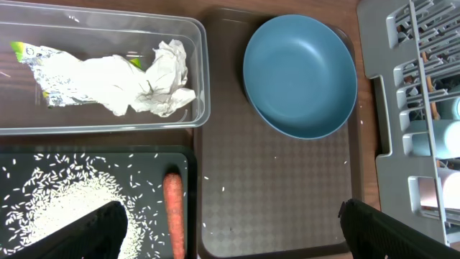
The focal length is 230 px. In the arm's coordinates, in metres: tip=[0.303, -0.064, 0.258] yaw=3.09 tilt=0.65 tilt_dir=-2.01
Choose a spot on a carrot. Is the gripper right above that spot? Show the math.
Carrot: at (171, 182)
Where the gripper would land: (180, 176)
Error right in the picture ≈ -0.015 m
Error up in the picture ≈ -0.008 m
Picture right, in the arm's axes = (cos(yaw), sin(yaw)) = (cos(3.09), sin(3.09)) = (-0.999, 0.052)
Picture up, in the arm's axes = (-sin(yaw), cos(yaw)) = (-0.052, -0.999)
Move = error right × picture right + error up × picture up = -0.015 × (-0.999, 0.052) + (-0.008) × (-0.052, -0.999) = (0.015, 0.007) m
Goal = tip + move = (0.303, -0.064) + (0.015, 0.007) = (0.318, -0.057) m
Length of the move = √(0.015² + 0.007²) = 0.017 m
Lined up (within 0.02 m)? 0.017 < 0.02, so yes
